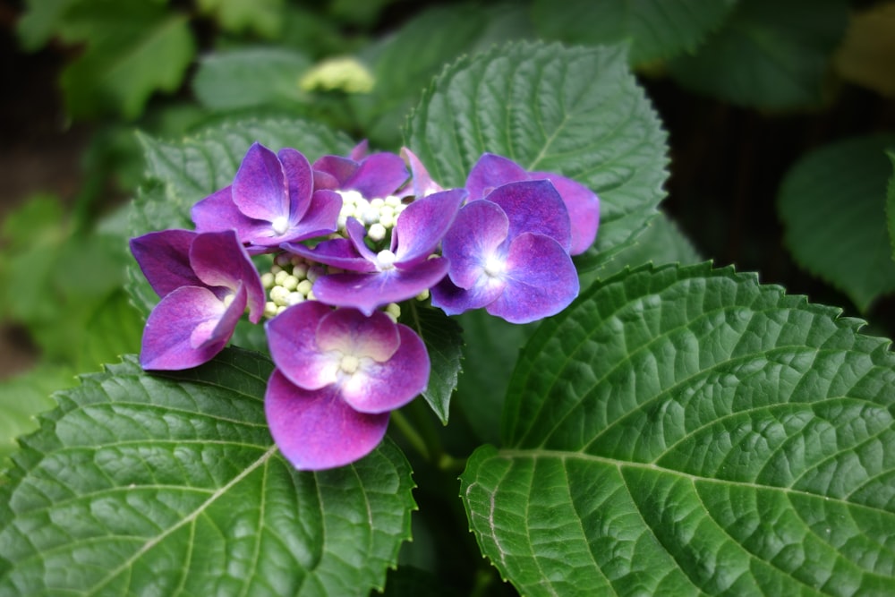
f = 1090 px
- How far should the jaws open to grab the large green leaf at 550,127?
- Width-wise, the large green leaf at 550,127 comes in at 7.5 centimeters.
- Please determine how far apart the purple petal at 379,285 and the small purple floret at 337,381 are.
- The distance of the purple petal at 379,285 from the small purple floret at 337,381 is about 2.4 centimeters.
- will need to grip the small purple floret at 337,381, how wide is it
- To fit around the small purple floret at 337,381, the fingers should spread 4.0 centimeters.
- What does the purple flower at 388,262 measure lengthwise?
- The real-world length of the purple flower at 388,262 comes to approximately 4.2 centimeters.
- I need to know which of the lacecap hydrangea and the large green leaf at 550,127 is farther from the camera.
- Of the lacecap hydrangea and the large green leaf at 550,127, the one with the larger depth is the large green leaf.
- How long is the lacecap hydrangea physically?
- Lengthwise, the lacecap hydrangea comes in at around 11.3 centimeters.
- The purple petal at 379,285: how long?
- At its longest, the purple petal at 379,285 measures roughly 3.0 centimeters.
